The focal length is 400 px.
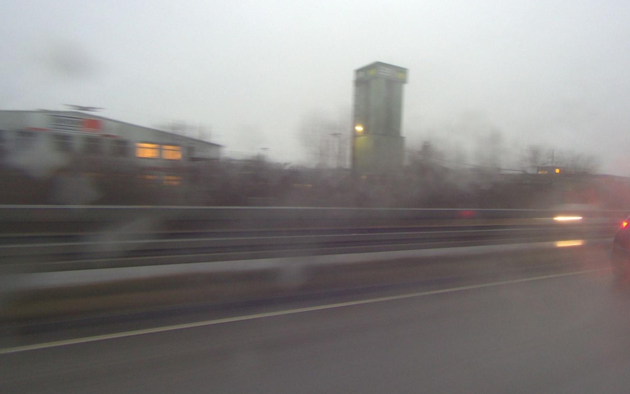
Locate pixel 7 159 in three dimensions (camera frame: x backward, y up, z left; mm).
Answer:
(-18273, 1568, 13416)

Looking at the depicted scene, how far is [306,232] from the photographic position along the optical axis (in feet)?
20.9

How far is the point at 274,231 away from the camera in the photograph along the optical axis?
6468mm

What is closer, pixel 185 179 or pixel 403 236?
pixel 403 236

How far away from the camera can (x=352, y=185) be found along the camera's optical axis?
25.4 metres

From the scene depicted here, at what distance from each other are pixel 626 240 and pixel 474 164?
2760 centimetres

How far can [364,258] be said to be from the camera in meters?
7.95

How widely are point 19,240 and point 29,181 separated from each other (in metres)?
16.1

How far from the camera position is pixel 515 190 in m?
31.4

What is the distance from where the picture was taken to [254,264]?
22.7ft

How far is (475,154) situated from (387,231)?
28.0 meters

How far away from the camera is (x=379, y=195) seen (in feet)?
80.4

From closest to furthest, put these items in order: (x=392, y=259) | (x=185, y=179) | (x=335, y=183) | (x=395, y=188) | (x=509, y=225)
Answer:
(x=392, y=259), (x=509, y=225), (x=185, y=179), (x=335, y=183), (x=395, y=188)

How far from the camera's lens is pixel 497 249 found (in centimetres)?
912

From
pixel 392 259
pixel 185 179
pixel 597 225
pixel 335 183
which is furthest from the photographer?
pixel 335 183

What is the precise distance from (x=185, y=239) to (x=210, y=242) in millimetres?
335

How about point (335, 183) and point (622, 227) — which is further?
point (335, 183)

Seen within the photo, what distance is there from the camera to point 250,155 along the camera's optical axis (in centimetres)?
2740

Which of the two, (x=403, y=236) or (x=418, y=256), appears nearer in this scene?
(x=403, y=236)

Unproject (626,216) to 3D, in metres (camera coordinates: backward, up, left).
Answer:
(-5.98, -0.29, -4.86)

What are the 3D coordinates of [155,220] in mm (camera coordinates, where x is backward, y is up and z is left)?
(-5507, -308, 2129)

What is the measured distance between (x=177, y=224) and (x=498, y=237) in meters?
6.52

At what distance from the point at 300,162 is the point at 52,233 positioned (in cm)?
2035
